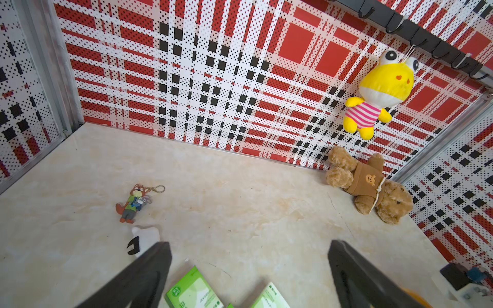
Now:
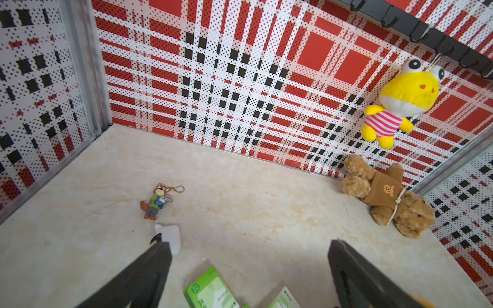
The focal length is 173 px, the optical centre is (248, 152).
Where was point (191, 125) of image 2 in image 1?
[171, 121]
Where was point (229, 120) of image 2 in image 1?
[212, 116]
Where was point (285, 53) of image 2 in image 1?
[265, 45]
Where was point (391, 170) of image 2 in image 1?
[372, 160]
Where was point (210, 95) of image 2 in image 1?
[190, 90]
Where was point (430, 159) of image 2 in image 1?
[408, 148]
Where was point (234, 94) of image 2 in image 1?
[215, 88]
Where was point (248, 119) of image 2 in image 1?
[231, 114]
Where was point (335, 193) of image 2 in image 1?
[320, 185]
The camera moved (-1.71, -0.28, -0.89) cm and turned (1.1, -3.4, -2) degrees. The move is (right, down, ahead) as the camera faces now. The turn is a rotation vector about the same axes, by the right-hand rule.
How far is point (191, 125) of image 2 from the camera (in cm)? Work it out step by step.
Same point in image 1: (171, 121)
Lens distortion: small
With the camera's turn undone = (171, 121) rotated by (-1.1, 3.4, 2) degrees = (184, 123)
Shift in x = 184 - 191 = -7 px, too small to triangulate
Depth ≈ 57.0 cm
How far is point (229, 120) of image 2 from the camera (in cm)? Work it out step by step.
Same point in image 1: (212, 116)
Lens distortion: small
With the camera's turn undone = (212, 116) rotated by (-1.1, 3.4, 2) degrees = (224, 119)
Shift in x = 224 - 229 = -5 px, too small to triangulate
Depth ≈ 56.9 cm
